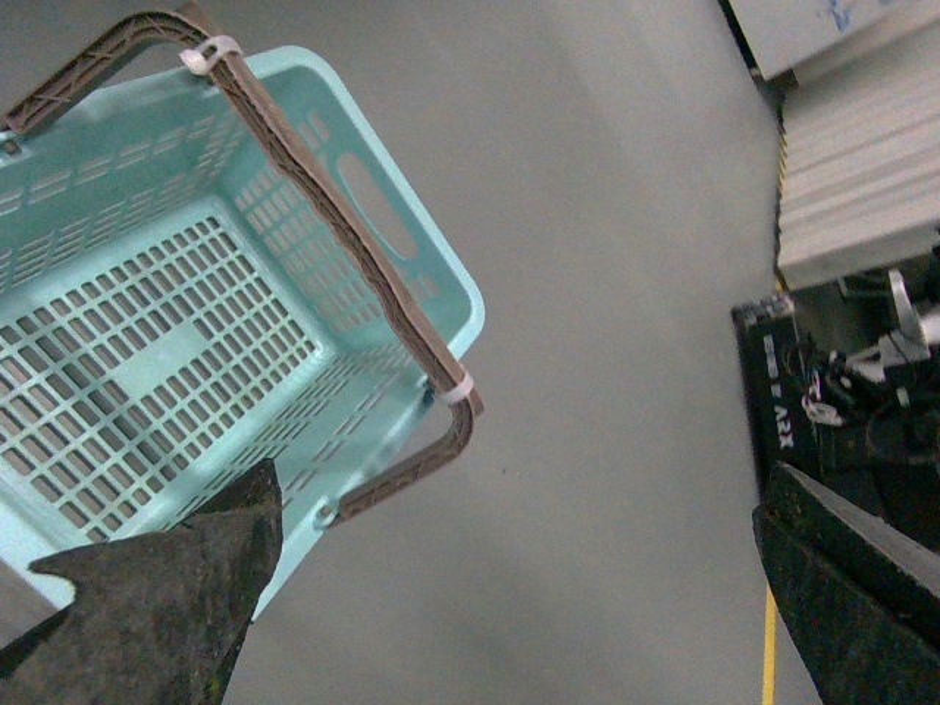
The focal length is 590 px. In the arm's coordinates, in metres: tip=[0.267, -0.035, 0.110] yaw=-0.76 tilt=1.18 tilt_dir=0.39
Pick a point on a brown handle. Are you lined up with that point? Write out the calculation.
Brown handle: pixel (187, 28)
Where the gripper would land, going straight down: left of the picture
Gap right in the picture ≈ -0.049 m, ignoring height (the point only appears right of the landing spot because of the viewpoint)
Gap up in the picture ≈ 0.226 m
Picture right, in the arm's axes = (cos(yaw), sin(yaw)) = (cos(-0.76), sin(-0.76)) = (0.725, -0.689)
Picture up, in the arm's axes = (-sin(yaw), cos(yaw)) = (0.689, 0.725)
Move = gap right × picture right + gap up × picture up = -0.049 × (0.725, -0.689) + 0.226 × (0.689, 0.725) = (0.120, 0.198) m
Target = tip + move = (0.267, -0.035) + (0.120, 0.198) = (0.387, 0.163) m
Length of the move = √(0.120² + 0.198²) = 0.232 m
Lined up (within 0.02 m)? 0.232 ≥ 0.02, so no
